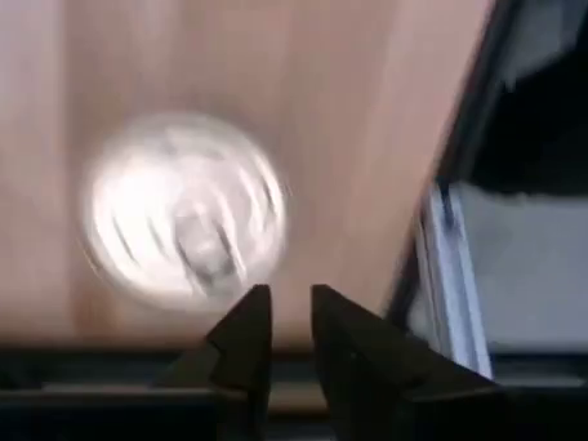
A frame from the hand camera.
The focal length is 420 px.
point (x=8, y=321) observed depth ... 8.9 inches
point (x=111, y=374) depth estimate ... 9.3 inches
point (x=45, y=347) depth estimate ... 9.4 inches
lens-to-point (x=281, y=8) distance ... 7.1 inches
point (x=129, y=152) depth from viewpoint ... 7.7 inches
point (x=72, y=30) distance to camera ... 6.6 inches
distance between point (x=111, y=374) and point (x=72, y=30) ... 7.3 inches
